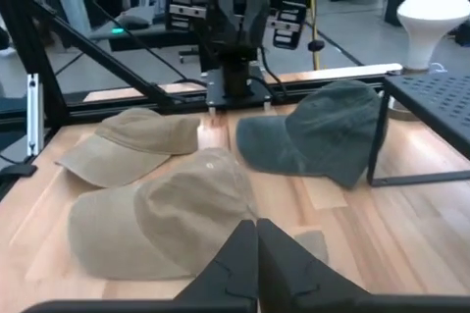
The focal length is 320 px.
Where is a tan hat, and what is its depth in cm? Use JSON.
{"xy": [139, 136], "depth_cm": 47.1}
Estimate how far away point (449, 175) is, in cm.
41.1
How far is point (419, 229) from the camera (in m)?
0.345
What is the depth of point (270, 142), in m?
0.456
